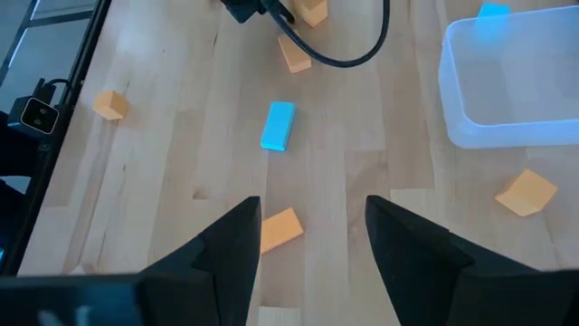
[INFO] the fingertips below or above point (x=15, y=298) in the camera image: above
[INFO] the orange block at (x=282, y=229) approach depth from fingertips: 18cm
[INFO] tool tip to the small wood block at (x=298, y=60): 34cm
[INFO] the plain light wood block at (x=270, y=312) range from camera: 31cm
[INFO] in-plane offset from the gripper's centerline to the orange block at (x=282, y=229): 2cm to the left, 13cm down
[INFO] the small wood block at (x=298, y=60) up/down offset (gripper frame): 5cm up
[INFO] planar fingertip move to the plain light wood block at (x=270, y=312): 3cm to the left, 20cm down
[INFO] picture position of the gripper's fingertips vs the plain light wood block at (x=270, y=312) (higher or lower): higher
